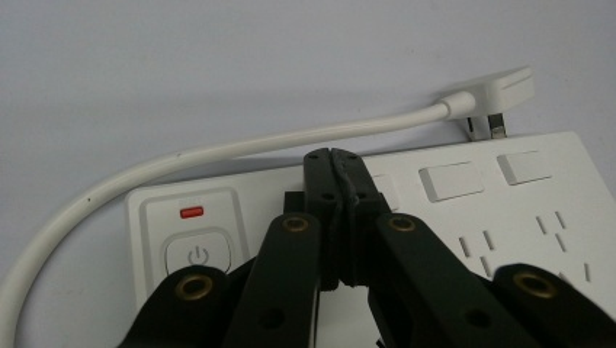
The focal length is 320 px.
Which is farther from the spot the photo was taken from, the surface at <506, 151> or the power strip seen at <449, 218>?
surface at <506, 151>

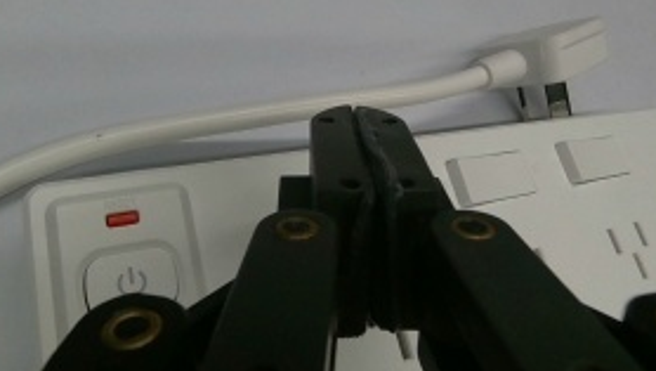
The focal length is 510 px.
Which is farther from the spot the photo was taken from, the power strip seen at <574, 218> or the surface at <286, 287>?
power strip seen at <574, 218>

